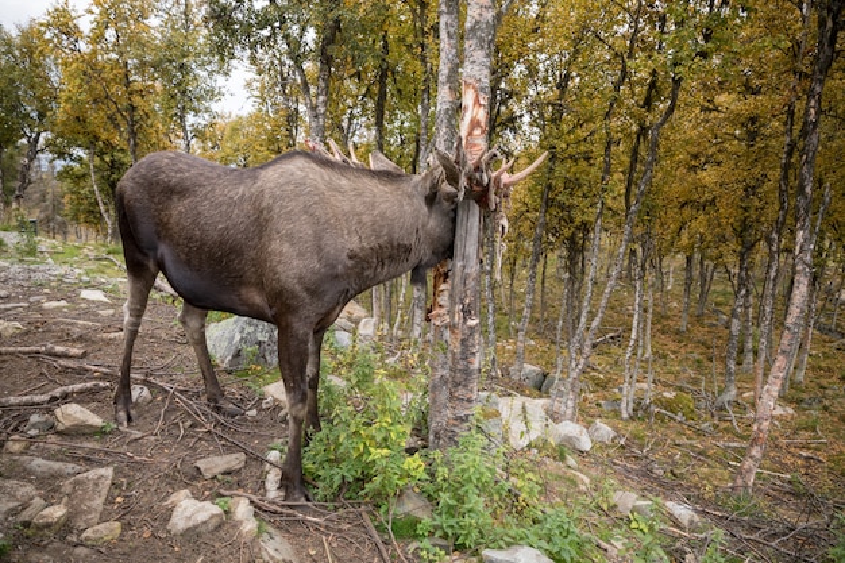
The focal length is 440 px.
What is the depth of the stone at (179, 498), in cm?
398.6
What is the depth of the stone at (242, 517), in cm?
380.3
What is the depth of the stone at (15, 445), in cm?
428.5
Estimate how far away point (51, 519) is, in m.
3.32
